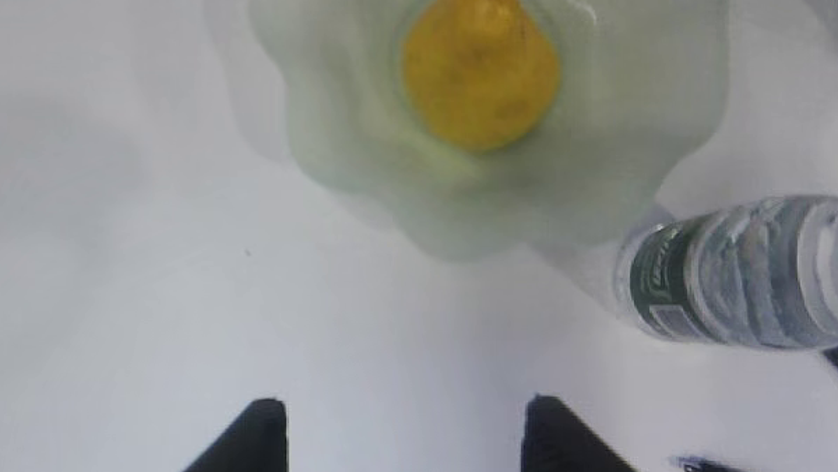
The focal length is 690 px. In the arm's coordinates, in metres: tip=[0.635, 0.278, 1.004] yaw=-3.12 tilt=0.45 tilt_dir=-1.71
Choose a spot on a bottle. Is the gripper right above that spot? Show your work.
Bottle: pixel (747, 274)
Spot straight below the gripper: (364, 364)
Offset right in the picture ~ 0.129 m
Offset up in the picture ~ 0.039 m
Picture right, in the arm's axes = (cos(yaw), sin(yaw)) = (cos(-3.12), sin(-3.12)) = (-1.000, -0.022)
Picture up, in the arm's axes = (-sin(yaw), cos(yaw)) = (0.022, -1.000)
Move = offset right * picture right + offset up * picture up = 0.129 * (-1.000, -0.022) + 0.039 * (0.022, -1.000) = (-0.128, -0.042) m
Target = tip + move = (0.635, 0.278) + (-0.128, -0.042) = (0.507, 0.236) m
Length of the move = sqrt((-0.128)**2 + (-0.042)**2) = 0.135 m
Lined up (within 0.02 m)? 0.135 >= 0.02, so no
